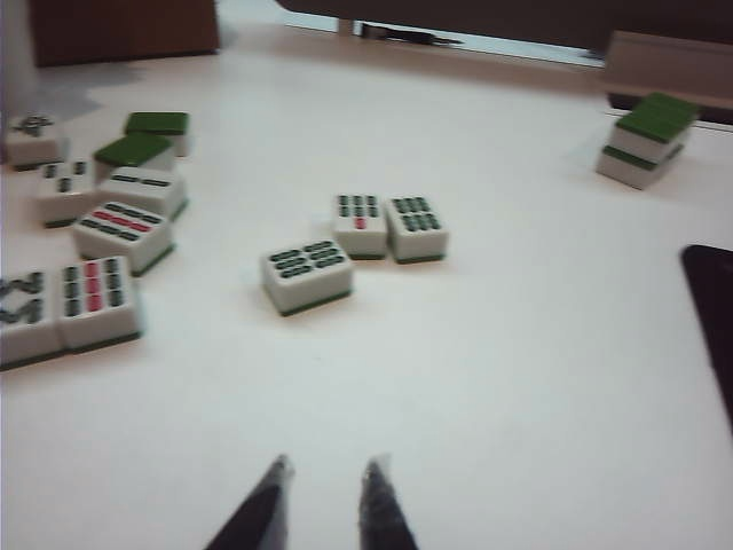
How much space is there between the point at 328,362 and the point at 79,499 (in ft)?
0.372

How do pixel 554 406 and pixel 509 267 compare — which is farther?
pixel 509 267

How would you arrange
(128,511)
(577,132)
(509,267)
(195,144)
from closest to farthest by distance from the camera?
1. (128,511)
2. (509,267)
3. (195,144)
4. (577,132)

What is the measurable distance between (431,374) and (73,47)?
0.507 meters

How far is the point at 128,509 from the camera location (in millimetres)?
194

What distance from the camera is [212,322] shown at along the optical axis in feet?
0.885

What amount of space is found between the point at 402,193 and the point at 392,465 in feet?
0.726

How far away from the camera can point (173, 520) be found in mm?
192

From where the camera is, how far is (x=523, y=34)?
63.4 centimetres

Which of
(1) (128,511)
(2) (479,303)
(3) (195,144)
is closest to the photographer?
(1) (128,511)

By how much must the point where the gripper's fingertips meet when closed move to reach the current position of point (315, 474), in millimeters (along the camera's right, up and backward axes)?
(-15, -42, -115)

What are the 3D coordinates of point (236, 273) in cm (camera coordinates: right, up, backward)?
(-8.1, 0.2, -30.1)

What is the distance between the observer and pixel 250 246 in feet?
1.056

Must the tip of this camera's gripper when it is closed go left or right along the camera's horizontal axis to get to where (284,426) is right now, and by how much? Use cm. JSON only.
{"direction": "left", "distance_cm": 3.0}

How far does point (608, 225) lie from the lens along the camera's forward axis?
1.224 ft

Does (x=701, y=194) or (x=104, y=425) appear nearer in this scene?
(x=104, y=425)

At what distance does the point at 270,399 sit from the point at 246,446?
0.082 ft

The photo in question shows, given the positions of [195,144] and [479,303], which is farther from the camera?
[195,144]

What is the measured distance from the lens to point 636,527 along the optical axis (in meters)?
0.203

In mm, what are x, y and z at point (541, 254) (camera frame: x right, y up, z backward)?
(107, 14, -339)

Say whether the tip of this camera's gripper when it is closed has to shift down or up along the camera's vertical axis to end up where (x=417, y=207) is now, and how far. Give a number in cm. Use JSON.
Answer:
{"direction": "up", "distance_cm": 8.1}

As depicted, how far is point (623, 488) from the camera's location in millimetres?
216

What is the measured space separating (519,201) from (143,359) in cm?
27.7

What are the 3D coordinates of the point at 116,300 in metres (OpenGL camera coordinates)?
(-0.122, -0.011, -0.245)

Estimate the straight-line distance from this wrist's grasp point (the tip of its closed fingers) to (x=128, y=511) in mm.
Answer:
137

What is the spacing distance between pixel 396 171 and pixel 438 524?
0.276 m

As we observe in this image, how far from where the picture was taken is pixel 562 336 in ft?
0.926
